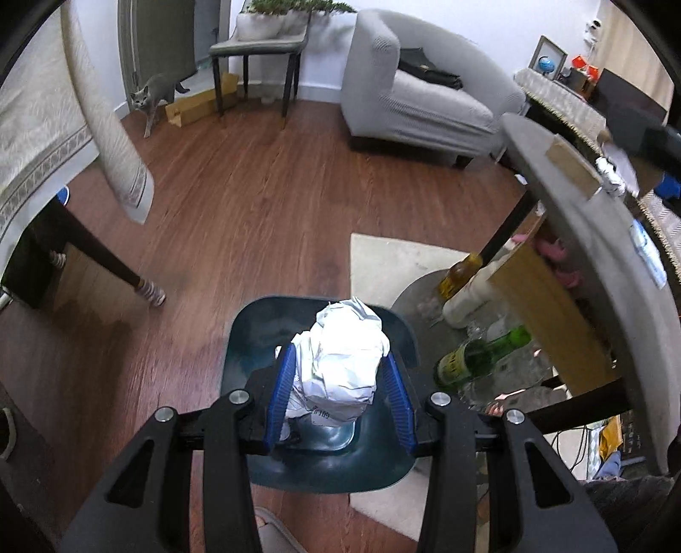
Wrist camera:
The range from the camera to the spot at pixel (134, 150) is 0.252m.
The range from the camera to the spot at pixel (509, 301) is 0.269m.
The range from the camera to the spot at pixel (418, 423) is 0.067m.
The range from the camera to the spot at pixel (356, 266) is 0.697m.
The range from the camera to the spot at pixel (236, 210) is 0.740m.
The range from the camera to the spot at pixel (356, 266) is 0.698m.
